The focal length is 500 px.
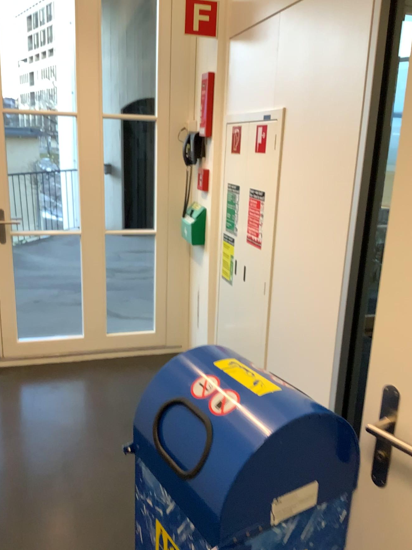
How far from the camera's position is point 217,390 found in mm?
1078

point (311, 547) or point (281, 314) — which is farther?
point (281, 314)

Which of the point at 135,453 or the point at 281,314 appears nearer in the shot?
the point at 135,453

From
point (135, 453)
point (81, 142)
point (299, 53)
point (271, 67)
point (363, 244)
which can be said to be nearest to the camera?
point (135, 453)

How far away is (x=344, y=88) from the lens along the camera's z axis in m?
1.75

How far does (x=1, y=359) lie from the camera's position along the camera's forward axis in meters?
3.50

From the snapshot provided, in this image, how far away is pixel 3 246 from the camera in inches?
133

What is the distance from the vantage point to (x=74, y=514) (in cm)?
215

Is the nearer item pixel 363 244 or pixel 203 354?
pixel 203 354

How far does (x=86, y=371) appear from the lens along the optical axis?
352cm

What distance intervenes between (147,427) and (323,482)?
16.0 inches

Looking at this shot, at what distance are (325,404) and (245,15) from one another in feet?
6.34

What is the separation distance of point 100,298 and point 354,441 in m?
2.68

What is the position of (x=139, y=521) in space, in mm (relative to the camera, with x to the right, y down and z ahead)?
(-167, 624, 1273)

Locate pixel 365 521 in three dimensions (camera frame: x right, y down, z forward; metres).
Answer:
(0.35, 0.54, 1.12)

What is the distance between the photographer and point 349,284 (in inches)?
70.8

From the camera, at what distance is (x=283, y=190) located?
2.27 meters

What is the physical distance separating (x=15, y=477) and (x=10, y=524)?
1.01 feet

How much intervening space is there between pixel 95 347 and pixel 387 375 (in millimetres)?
2930

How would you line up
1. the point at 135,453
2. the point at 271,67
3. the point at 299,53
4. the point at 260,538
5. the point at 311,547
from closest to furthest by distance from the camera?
1. the point at 260,538
2. the point at 311,547
3. the point at 135,453
4. the point at 299,53
5. the point at 271,67

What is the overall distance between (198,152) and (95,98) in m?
0.78

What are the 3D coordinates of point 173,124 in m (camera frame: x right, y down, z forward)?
(-0.23, -1.04, 3.48)

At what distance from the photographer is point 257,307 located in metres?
2.60
